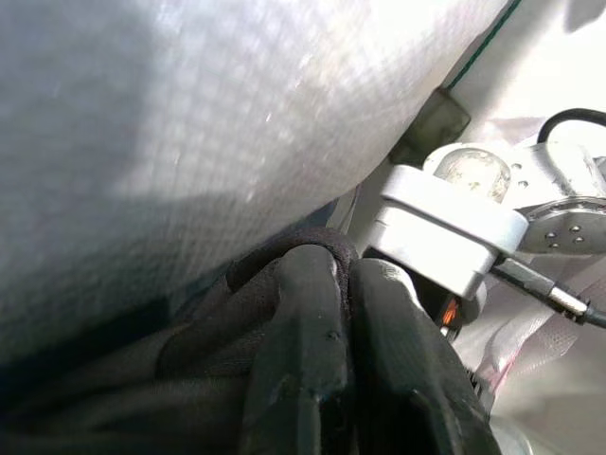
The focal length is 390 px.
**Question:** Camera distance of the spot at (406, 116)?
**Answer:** Depth: 0.241 m.

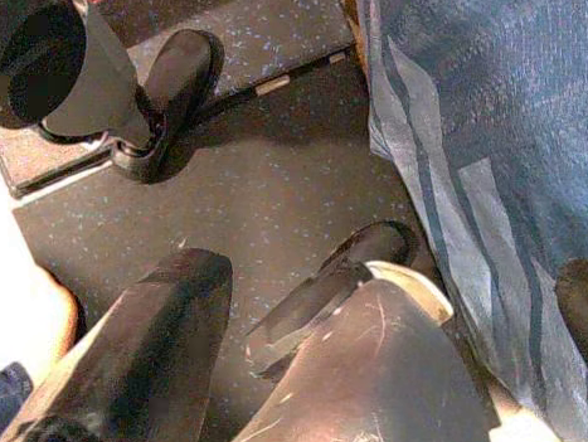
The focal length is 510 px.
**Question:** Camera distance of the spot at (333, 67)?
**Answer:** Depth: 0.588 m.

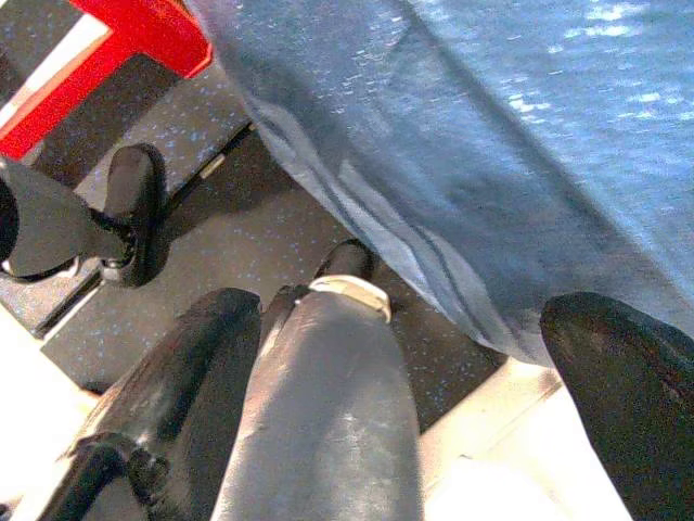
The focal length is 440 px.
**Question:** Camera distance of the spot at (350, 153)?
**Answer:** Depth: 0.197 m.

